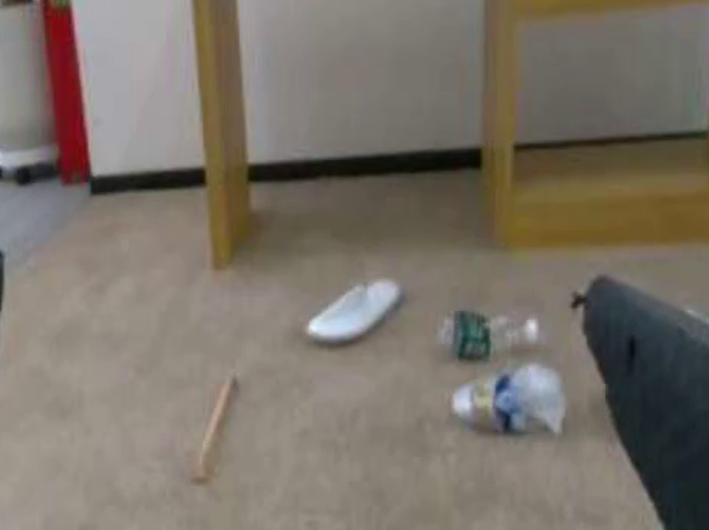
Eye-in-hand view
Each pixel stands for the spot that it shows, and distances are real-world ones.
How far is point (x=688, y=69) to point (x=426, y=287)? Roughly is fine. 1.1m
Quick check: how far is point (x=523, y=477) from point (x=73, y=181)? Roughly is fine. 1.9m
how far apart point (x=356, y=440) and point (x=211, y=337)
Roughly is fine. 0.4m
